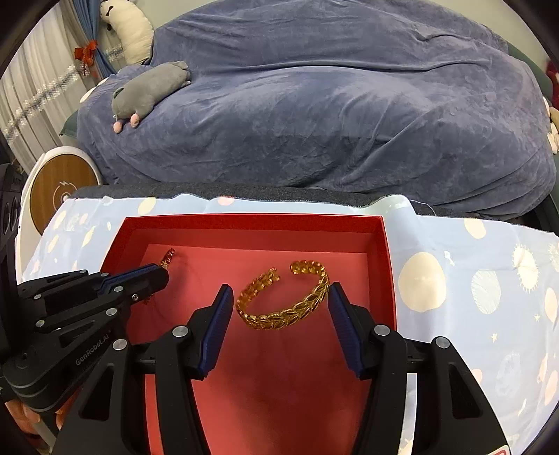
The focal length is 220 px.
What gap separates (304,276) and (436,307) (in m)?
0.110

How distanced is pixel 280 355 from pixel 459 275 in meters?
0.176

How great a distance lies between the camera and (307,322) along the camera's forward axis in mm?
153

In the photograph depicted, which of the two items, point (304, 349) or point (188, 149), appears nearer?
point (304, 349)

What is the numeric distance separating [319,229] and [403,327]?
100 millimetres

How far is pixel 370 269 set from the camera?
0.161m

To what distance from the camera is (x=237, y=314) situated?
165 millimetres

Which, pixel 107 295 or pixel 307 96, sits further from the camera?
pixel 307 96

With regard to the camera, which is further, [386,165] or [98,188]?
[386,165]

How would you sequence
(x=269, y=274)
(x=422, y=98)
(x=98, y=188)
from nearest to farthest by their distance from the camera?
(x=269, y=274) → (x=98, y=188) → (x=422, y=98)

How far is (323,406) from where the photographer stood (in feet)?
0.376

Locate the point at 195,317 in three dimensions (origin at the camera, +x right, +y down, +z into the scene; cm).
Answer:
(-3.7, 3.6, 8.5)

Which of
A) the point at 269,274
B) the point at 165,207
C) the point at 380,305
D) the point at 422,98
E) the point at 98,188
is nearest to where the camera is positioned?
the point at 380,305

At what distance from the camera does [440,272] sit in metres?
0.135

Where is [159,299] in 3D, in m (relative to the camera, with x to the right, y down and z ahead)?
(-0.117, 0.062, 0.179)

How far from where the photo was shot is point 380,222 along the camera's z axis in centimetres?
14.4

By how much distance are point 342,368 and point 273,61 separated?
1.041 meters

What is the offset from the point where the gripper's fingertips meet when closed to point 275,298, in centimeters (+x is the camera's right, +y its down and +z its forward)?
(-0.5, 1.3, 3.8)

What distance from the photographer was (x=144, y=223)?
7.40 inches

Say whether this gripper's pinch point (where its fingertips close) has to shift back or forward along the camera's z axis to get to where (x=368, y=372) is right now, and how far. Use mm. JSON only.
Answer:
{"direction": "back", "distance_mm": 70}

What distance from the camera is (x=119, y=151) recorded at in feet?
2.362

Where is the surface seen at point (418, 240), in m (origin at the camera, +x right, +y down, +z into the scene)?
(0.114, 0.004, 0.153)

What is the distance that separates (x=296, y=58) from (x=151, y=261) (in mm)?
937

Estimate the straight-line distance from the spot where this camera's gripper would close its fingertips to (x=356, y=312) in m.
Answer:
0.053

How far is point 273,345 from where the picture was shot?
0.147 meters

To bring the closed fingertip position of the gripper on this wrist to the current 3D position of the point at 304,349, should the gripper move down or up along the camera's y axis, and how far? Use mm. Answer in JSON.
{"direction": "down", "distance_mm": 46}

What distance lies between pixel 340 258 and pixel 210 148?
63.9 cm
